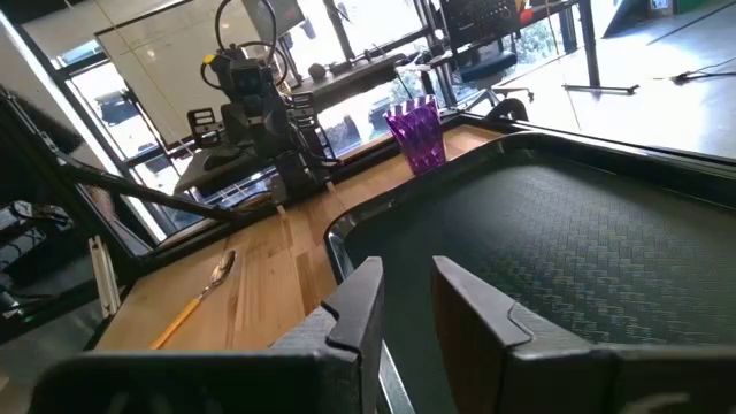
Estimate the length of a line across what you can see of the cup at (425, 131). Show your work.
True size ≈ 7.1 cm
Endpoints: (399, 144), (440, 125)
Size in the image = √((440 − 399)² + (144 − 125)²) = 45 px
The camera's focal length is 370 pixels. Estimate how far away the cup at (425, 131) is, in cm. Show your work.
Depth = focal length × true size / size in the image = 370 × 7.1 / 45 = 58.4 cm
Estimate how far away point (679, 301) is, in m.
0.261
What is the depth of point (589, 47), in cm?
294.1
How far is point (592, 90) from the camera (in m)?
2.946
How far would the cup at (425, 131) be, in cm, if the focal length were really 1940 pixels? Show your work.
Depth = focal length × true size / size in the image = 1940 × 7.1 / 45 = 306.1 cm
